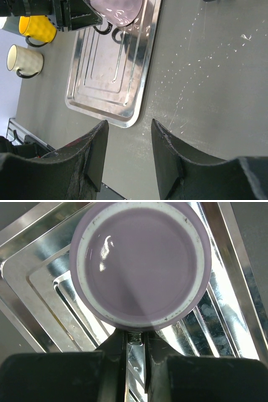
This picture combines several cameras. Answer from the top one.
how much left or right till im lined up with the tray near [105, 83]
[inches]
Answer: Left by 2.5 inches
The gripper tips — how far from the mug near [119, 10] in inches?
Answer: Approx. 10.3 inches
